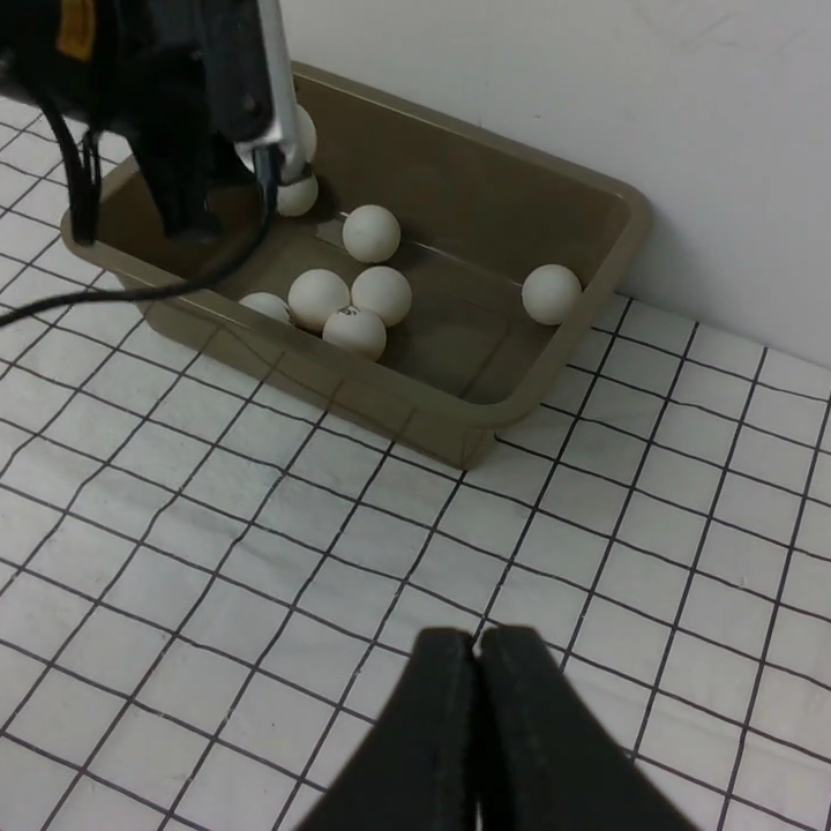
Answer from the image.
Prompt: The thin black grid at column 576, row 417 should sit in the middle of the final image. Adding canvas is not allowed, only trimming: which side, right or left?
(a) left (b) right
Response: a

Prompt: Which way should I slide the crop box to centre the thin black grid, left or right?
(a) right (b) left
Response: a

